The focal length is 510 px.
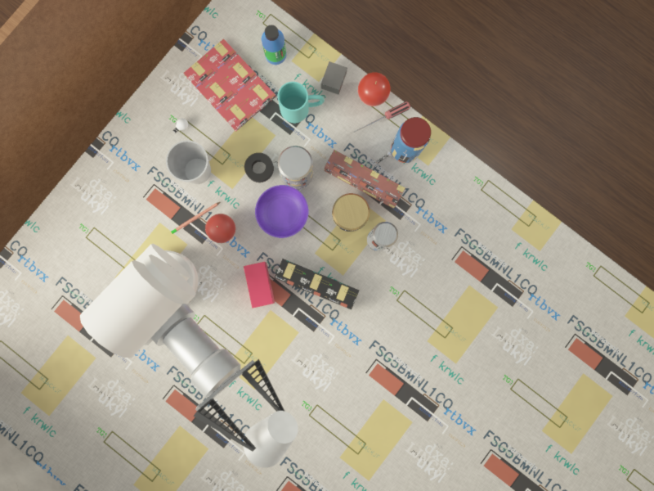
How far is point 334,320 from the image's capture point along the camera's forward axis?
116.3cm

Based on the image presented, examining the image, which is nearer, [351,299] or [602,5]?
[351,299]

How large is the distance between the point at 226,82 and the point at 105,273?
0.521 metres

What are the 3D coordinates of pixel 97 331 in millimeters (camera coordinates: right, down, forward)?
(-338, 126, 753)

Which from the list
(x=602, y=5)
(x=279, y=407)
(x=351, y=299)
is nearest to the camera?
(x=279, y=407)

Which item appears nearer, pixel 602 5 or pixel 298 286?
pixel 298 286

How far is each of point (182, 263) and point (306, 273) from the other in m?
0.277

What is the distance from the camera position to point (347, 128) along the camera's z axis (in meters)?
1.198

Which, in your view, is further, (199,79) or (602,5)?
(602,5)

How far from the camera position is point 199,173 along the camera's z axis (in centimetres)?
118.1

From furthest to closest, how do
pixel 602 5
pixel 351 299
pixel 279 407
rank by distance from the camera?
pixel 602 5
pixel 351 299
pixel 279 407

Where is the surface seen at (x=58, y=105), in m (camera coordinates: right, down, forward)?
(-0.612, -0.318, 1.165)

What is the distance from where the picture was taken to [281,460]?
113.7cm

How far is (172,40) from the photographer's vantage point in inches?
54.35

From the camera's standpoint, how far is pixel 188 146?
1.114m

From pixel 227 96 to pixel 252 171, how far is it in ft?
0.619

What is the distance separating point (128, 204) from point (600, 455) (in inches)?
47.69

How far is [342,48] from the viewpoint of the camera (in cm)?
187.3

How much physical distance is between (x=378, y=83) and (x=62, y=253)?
31.95 inches

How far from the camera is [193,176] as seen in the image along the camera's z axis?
46.45 inches

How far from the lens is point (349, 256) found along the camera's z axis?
46.24 inches

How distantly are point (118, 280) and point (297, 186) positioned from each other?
48.3 cm

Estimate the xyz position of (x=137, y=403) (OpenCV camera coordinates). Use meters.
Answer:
(-0.423, 0.352, 1.142)
